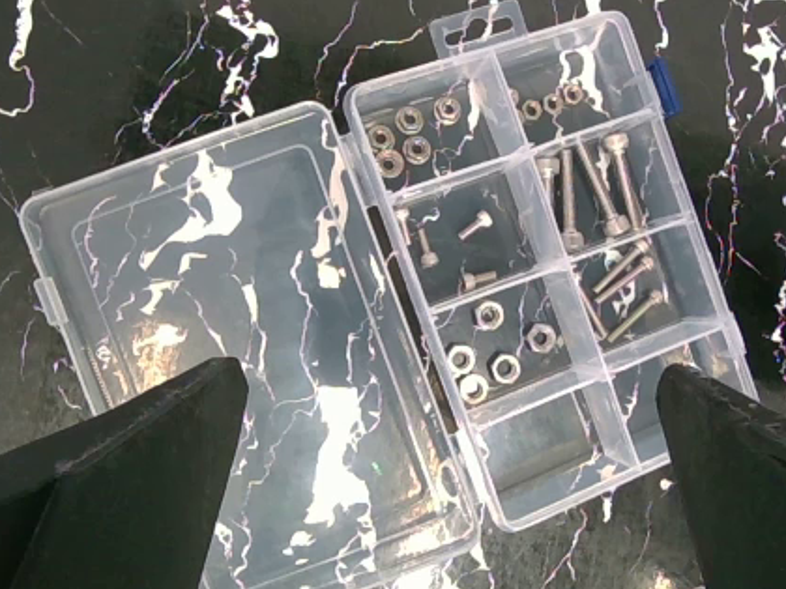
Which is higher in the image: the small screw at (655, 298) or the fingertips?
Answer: The small screw at (655, 298)
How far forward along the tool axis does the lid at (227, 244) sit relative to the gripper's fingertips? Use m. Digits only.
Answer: 0.141
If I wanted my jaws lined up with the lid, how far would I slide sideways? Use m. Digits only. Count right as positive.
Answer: -0.102
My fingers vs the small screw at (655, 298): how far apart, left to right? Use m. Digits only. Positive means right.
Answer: +0.097
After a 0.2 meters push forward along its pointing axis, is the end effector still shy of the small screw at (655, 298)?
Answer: No
